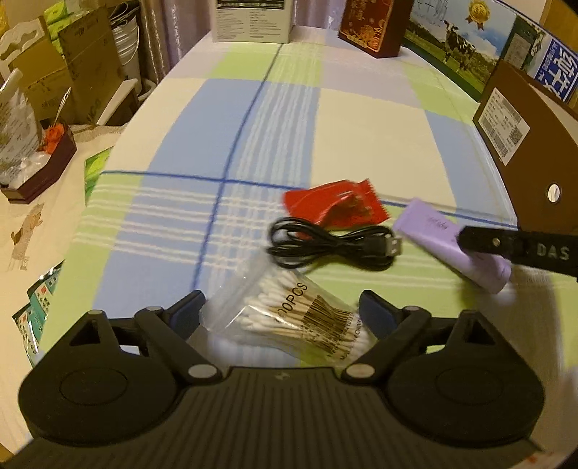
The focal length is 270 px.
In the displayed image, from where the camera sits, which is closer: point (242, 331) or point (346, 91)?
point (242, 331)

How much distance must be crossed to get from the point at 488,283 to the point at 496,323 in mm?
40

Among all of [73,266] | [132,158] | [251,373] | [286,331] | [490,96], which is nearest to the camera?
[251,373]

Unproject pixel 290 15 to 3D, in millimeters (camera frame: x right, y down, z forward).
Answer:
(13, -343, 332)

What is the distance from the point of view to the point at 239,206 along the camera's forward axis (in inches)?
8.12

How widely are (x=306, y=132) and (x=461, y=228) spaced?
0.17 metres

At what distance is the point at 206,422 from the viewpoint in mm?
43

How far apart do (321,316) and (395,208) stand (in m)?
0.12

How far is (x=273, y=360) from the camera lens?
145 millimetres

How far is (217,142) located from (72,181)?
0.59 m

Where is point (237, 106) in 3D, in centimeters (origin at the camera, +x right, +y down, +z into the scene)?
(-5.0, -13.5, 27.2)

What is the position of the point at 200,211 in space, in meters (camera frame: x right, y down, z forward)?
(-0.063, -0.013, 0.201)

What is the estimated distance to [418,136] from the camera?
0.27 m

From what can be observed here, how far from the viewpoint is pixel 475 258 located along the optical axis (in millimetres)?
166

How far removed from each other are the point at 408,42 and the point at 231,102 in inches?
17.96

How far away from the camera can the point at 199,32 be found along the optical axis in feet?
3.54

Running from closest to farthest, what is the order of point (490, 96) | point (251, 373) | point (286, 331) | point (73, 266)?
point (251, 373), point (286, 331), point (73, 266), point (490, 96)

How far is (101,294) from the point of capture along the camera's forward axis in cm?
15.9

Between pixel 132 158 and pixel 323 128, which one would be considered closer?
pixel 132 158

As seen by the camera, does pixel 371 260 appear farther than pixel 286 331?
Yes

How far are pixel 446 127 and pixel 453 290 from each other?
0.23 meters

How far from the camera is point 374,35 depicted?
1.158ft

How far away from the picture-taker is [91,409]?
3.8cm
